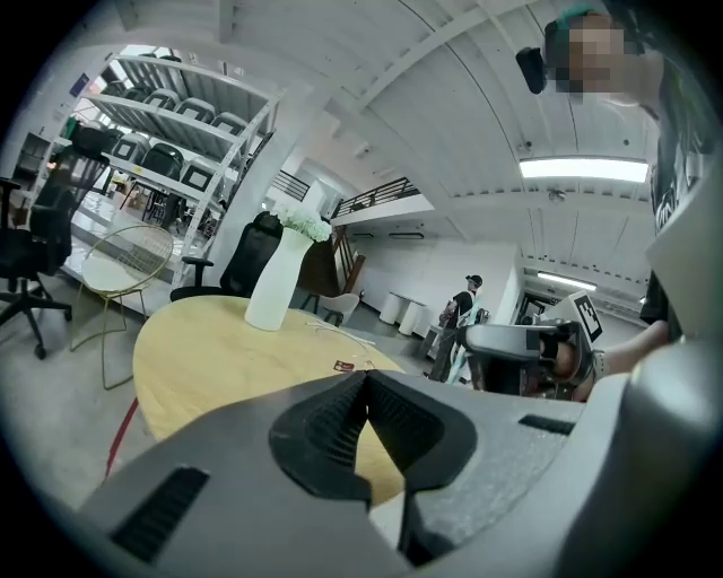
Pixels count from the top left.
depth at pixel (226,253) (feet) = 4.1
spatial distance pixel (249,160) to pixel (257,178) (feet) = 0.9
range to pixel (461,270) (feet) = 10.7
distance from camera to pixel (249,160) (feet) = 3.9
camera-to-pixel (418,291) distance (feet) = 12.7
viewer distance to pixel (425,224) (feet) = 12.5
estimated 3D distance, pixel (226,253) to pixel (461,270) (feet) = 12.5
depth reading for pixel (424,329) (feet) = 11.4
